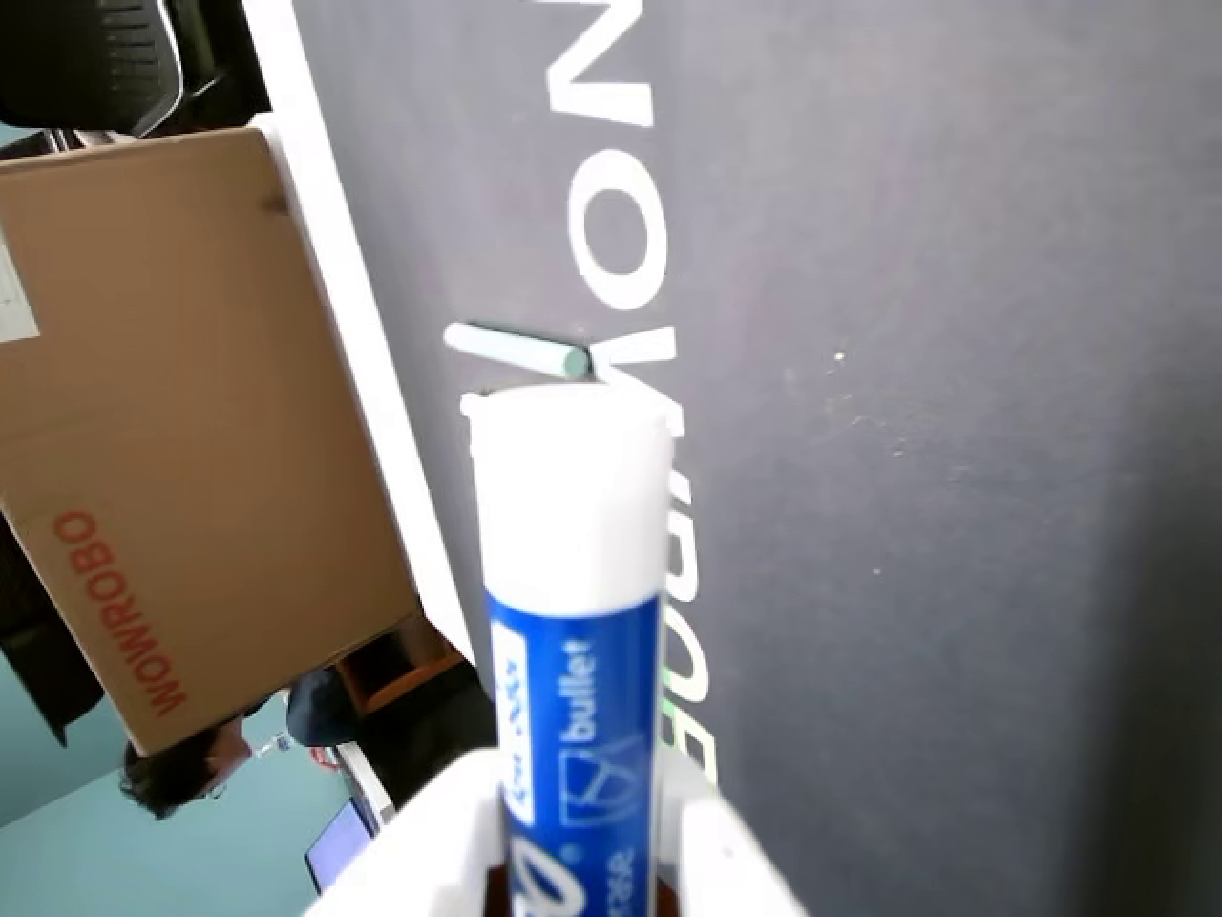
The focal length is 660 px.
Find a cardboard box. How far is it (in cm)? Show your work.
Pixel: (172, 419)
Opposite edges: (79, 149), (258, 700)
Size in pixels = √((258 - 79)² + (700 - 149)²) = 579 px
Real size ≈ 39.6 cm
Distance from the camera = focal length · real size / size in pixels = 660 · 39.6 / 579 = 45.1 cm
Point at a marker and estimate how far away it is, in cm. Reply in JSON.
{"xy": [568, 629], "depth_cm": 7.8}
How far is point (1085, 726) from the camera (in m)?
0.118
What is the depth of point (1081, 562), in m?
0.108
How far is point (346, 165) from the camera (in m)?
0.294
